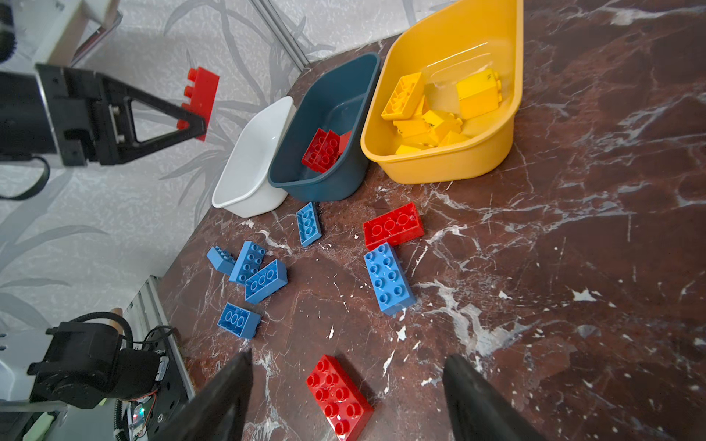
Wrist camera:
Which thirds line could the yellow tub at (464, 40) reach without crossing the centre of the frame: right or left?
right
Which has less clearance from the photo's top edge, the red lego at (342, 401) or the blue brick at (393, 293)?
the blue brick
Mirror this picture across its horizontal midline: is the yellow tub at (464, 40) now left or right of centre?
right
